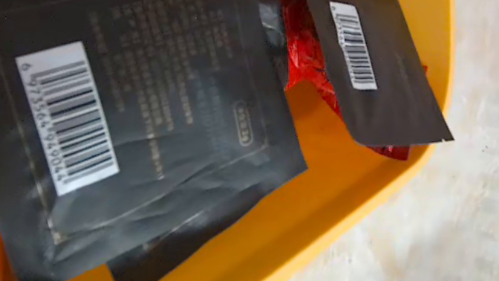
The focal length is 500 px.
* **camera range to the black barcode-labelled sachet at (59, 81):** 13 cm
